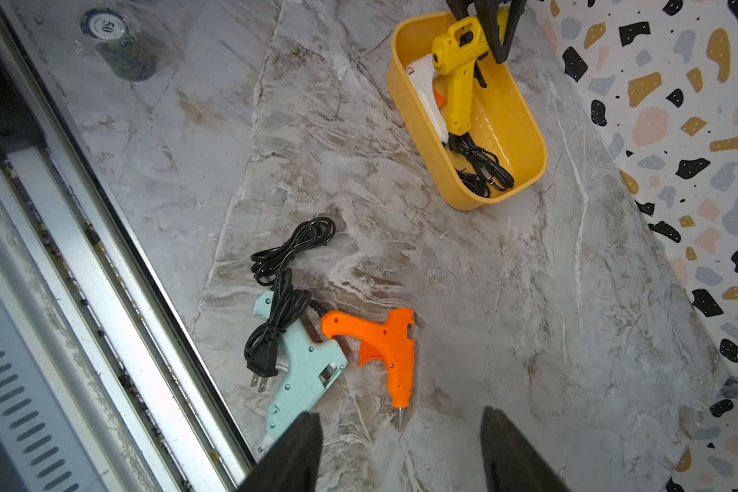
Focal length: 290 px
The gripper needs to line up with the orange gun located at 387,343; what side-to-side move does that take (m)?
About 0.019 m to the left, I think.
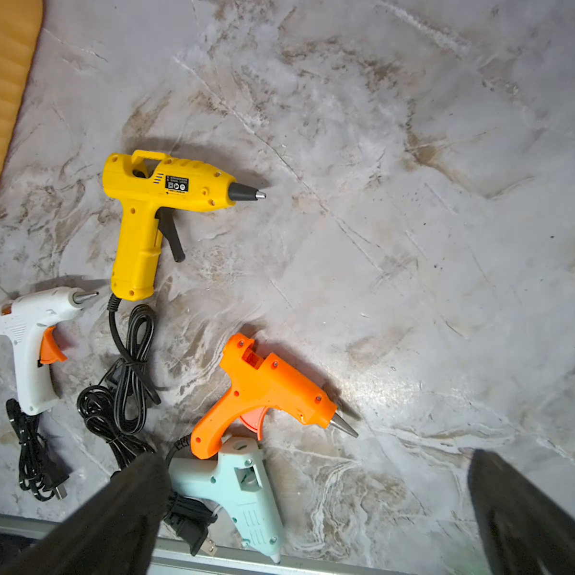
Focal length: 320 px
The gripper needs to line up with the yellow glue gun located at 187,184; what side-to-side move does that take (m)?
About 0.100 m to the left, I think.
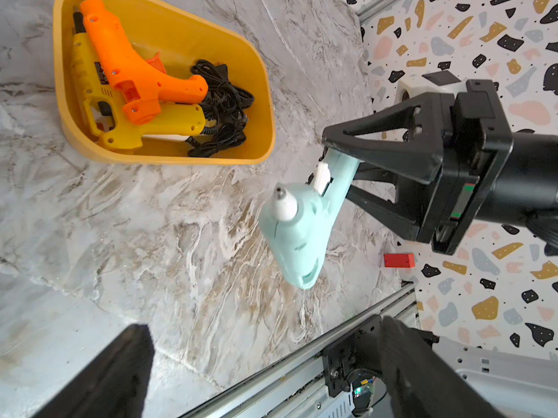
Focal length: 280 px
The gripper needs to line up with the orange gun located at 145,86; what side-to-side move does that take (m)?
About 0.110 m to the left, I think.
